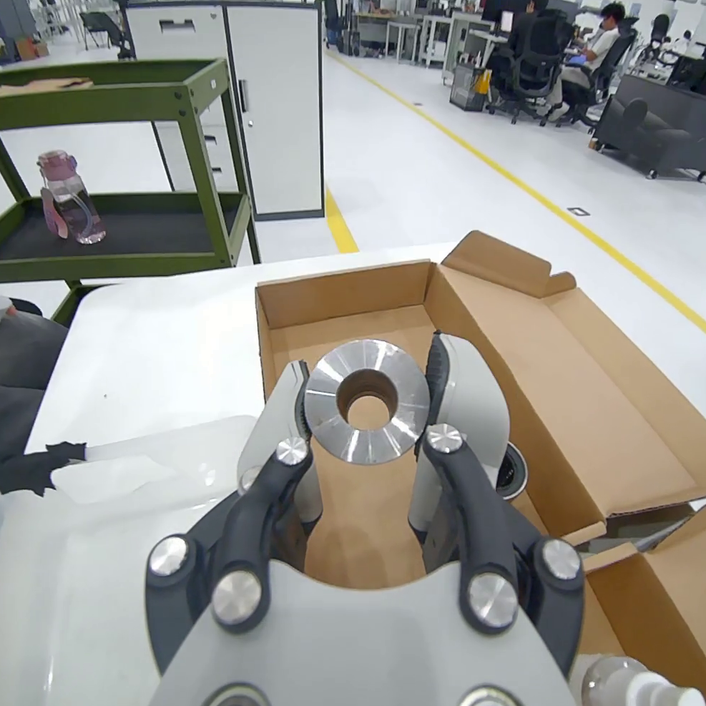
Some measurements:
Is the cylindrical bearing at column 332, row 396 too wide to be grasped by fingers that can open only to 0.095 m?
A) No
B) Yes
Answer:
A
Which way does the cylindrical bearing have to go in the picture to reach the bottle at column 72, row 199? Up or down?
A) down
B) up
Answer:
B
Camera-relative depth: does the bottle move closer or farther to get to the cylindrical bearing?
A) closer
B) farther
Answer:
A
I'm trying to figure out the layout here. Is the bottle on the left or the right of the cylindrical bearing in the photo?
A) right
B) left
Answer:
B
